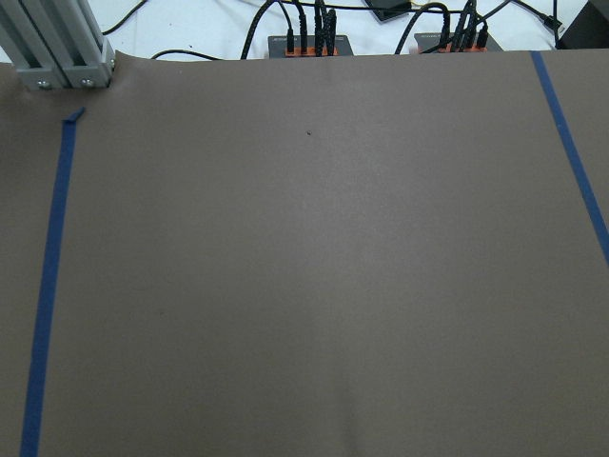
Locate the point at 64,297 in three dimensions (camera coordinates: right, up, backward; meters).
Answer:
(-0.159, -0.046, -0.289)

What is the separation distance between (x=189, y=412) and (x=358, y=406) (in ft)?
0.338

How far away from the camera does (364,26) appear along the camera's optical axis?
54.7 cm

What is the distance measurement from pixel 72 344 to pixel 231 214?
0.132 meters

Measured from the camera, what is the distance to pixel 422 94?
37.7cm

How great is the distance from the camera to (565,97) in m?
0.386

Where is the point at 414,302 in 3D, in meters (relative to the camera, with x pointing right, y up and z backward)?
(0.075, -0.052, -0.303)

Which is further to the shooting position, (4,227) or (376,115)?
(376,115)

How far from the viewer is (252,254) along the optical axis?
0.309 meters

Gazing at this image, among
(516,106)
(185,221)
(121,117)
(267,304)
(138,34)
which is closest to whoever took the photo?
(267,304)

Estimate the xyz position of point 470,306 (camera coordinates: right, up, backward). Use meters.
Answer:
(0.114, -0.055, -0.304)

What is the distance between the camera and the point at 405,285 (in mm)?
307

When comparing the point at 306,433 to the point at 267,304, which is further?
the point at 267,304

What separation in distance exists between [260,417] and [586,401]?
0.688 feet

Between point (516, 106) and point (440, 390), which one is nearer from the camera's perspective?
point (440, 390)

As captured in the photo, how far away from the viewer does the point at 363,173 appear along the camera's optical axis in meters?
0.342

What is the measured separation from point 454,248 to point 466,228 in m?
0.020

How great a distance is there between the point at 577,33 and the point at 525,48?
0.056 metres

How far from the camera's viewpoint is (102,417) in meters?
0.261

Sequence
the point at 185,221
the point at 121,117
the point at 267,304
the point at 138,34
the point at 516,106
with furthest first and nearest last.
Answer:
the point at 138,34, the point at 516,106, the point at 121,117, the point at 185,221, the point at 267,304

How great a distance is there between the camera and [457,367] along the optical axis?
0.287 m

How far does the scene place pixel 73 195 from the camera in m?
0.318

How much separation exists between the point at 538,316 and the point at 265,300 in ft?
0.618
